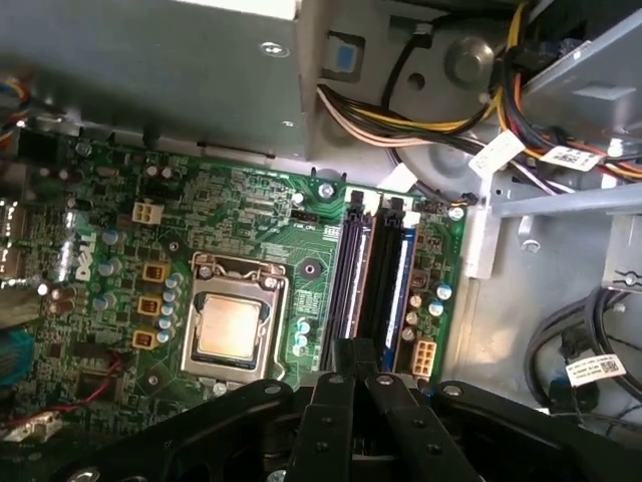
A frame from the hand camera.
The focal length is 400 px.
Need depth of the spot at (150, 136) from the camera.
21.8 centimeters
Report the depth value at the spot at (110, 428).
21.9 centimeters
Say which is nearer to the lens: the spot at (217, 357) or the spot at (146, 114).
The spot at (146, 114)
